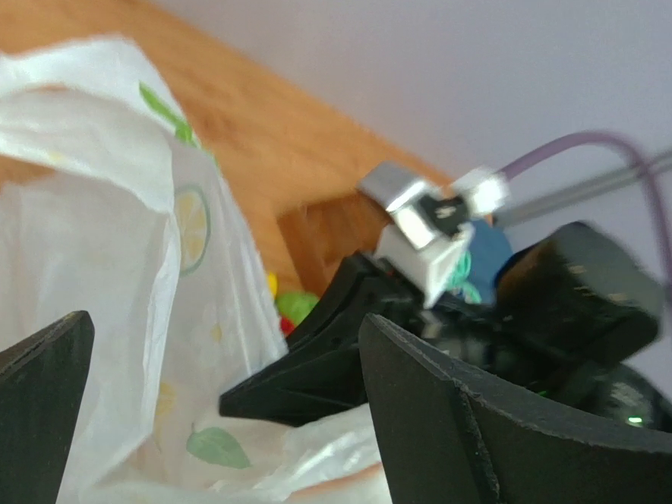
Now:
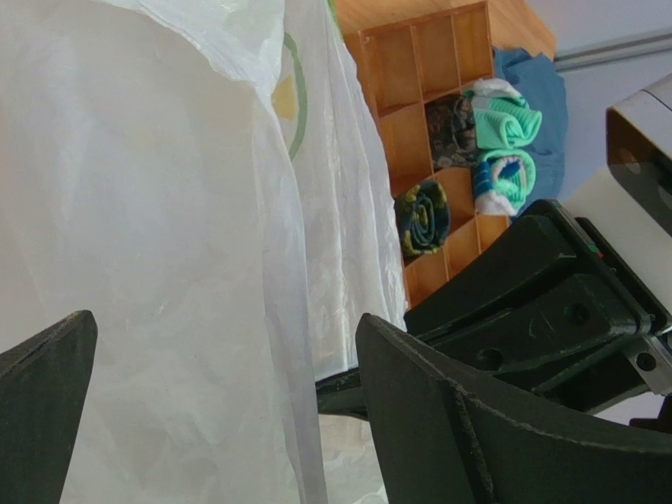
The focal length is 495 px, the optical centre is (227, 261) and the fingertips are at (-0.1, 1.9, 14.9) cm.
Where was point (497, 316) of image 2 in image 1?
[336, 318]
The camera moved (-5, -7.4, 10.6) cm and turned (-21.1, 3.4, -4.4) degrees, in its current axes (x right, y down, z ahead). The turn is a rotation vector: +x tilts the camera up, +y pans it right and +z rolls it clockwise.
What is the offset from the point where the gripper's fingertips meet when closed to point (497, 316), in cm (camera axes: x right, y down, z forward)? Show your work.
Same point in image 1: (336, 318)
Lens distortion: small
With the camera's turn undone = (336, 318) rotated by (21.1, -3.4, 4.4) degrees = (310, 141)
Shift in x = 310 − 497 = -187 px
Pixels from centre = 310 − 227 = 83 px
Depth = (focal length × move right − pixels from centre × move ahead) ÷ shift = (495 × (-5) − 83 × 10.6) ÷ (-187) = (-2475 − 879.8) ÷ (-187) = -3354.8 ÷ (-187) = 17.9 cm
Right of the camera = (x − centre x) × depth ÷ focal length = (497 − 227) × 17.9 ÷ 495 = 9.8 cm
Down from the camera = (y − centre y) × depth ÷ focal length = (316 − 261) × 17.9 ÷ 495 = 2.0 cm
From the fingertips = (right, down, depth) − fingertips = (9.8, 2.0, 17.9) − (-0.1, 1.9, 14.9) = (9.9, 0.1, 3.0) cm
Between the fingers? no
